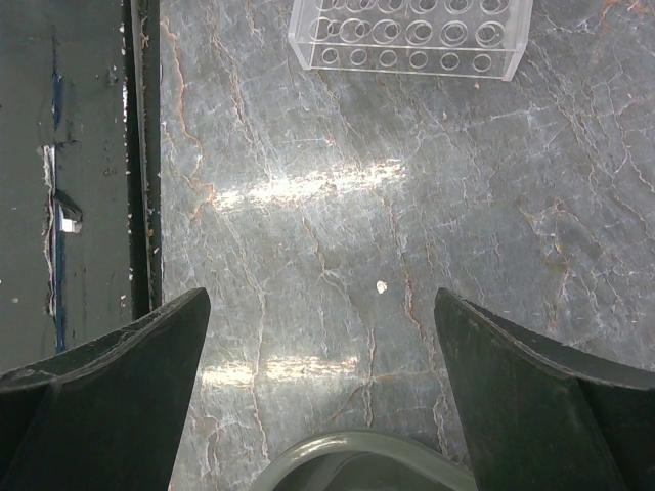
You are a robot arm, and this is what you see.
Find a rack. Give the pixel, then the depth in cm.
(409, 36), 24 centimeters
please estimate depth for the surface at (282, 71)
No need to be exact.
About 27 centimeters
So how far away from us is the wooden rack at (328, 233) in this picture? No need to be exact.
Not in this picture
